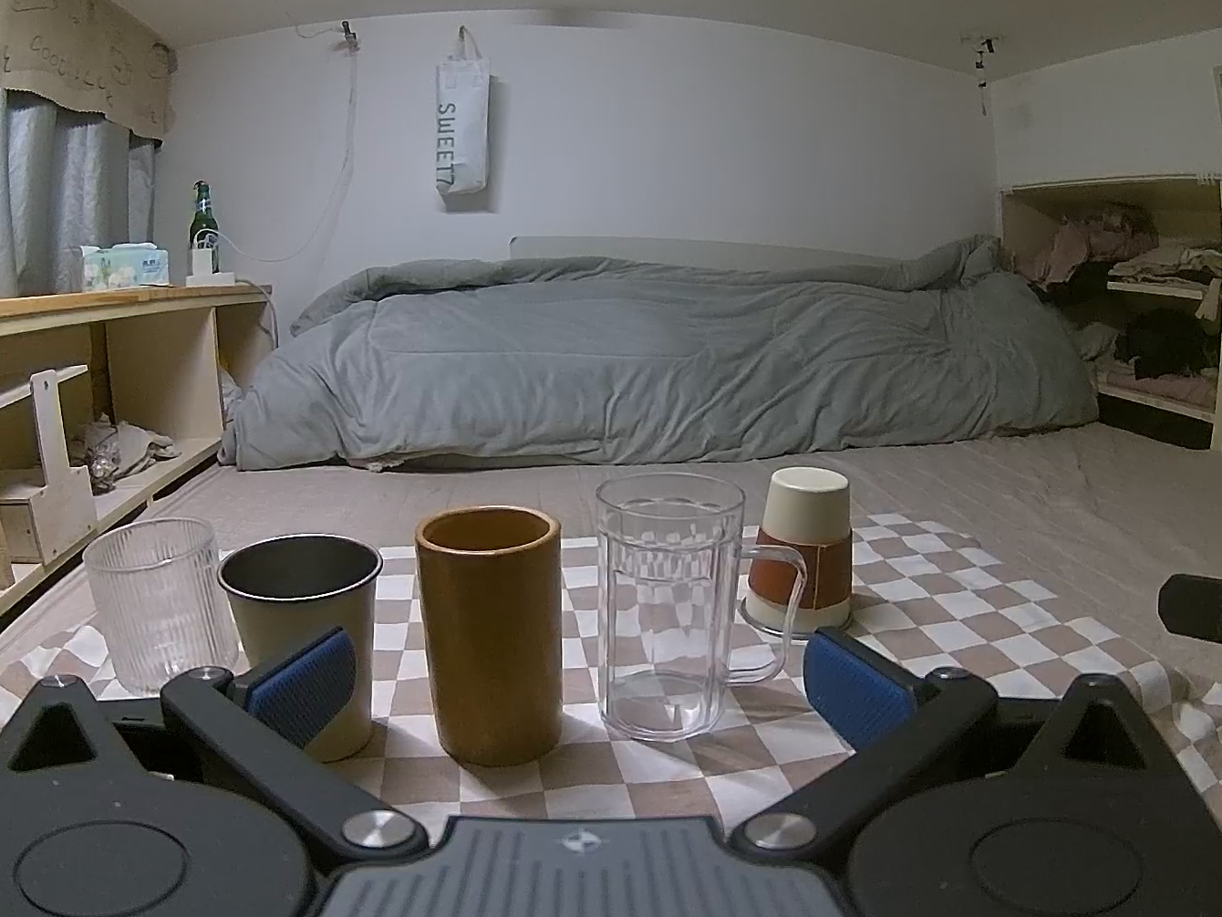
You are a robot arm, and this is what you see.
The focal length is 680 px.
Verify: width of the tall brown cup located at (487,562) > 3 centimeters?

Yes.

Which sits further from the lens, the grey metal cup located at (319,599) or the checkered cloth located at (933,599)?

checkered cloth

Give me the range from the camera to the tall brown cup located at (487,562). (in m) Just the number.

0.295

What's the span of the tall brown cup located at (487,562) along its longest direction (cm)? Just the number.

13.4

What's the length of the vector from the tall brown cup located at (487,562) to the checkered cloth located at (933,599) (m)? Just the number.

0.377

